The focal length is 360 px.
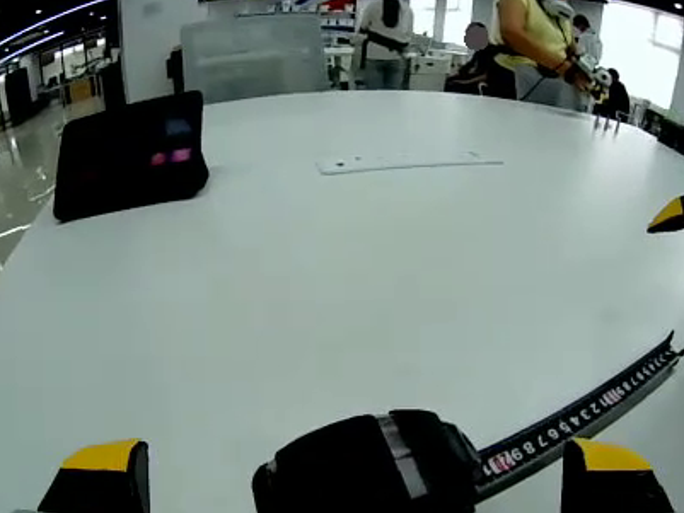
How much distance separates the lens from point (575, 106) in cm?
123.6

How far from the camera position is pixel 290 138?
0.620 meters

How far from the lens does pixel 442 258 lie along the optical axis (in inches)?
12.92

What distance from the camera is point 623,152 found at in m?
0.791

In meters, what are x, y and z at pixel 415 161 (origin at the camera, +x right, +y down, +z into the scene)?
(0.111, -0.148, 0.534)

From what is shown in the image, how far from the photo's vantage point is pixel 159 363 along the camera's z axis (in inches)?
8.77

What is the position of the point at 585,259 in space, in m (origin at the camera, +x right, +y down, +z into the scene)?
(0.269, -0.001, 0.334)

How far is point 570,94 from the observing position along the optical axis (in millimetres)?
1201

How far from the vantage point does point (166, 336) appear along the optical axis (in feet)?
0.801

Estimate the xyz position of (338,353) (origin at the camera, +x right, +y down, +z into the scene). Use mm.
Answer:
(-3, 65, 237)

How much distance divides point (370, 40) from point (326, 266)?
2541mm

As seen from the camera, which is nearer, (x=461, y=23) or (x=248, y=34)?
(x=248, y=34)

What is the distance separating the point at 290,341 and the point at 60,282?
0.270 meters

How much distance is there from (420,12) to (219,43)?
6490 mm

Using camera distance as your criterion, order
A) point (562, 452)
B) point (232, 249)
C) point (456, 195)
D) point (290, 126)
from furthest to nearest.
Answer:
point (290, 126) → point (456, 195) → point (232, 249) → point (562, 452)

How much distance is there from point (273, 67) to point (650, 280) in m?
1.133

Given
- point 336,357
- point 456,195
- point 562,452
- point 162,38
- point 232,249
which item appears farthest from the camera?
point 162,38

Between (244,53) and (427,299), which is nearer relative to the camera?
(427,299)

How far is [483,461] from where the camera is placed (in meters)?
0.161

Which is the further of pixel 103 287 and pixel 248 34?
pixel 248 34

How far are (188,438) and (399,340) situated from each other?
15.7cm

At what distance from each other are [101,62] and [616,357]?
6.098 m

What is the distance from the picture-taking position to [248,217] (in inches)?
15.23
